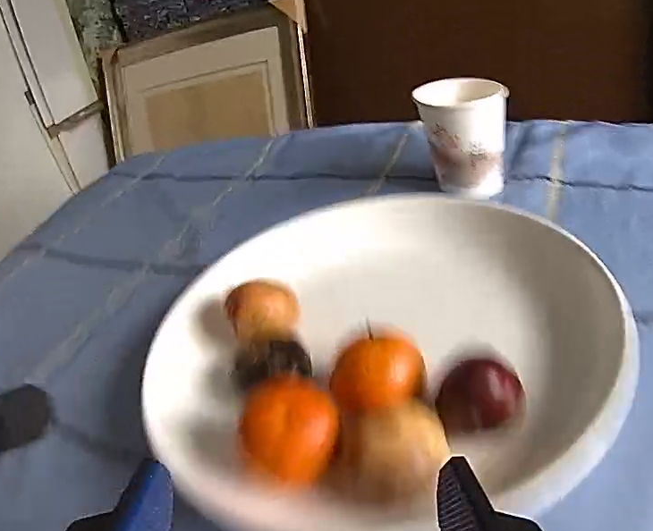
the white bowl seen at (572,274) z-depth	0.29m
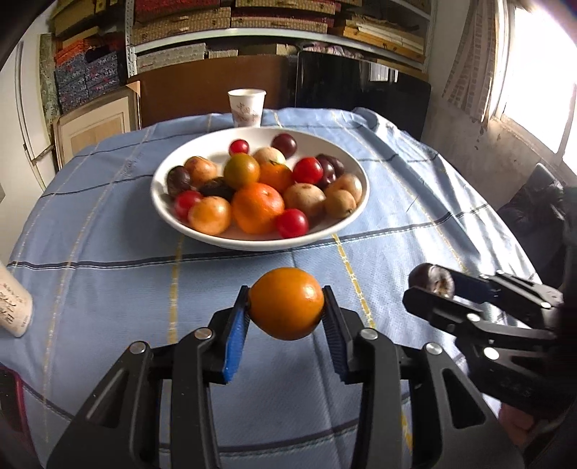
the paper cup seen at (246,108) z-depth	0.36m
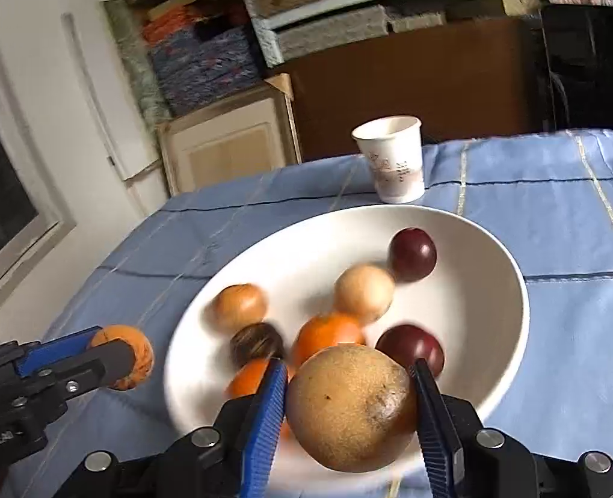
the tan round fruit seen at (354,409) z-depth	0.09m
